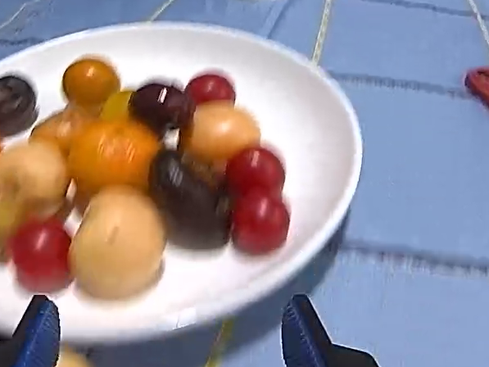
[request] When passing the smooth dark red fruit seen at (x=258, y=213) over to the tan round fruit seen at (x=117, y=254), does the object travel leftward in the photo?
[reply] Yes
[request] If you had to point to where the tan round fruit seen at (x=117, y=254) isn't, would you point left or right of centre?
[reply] Right
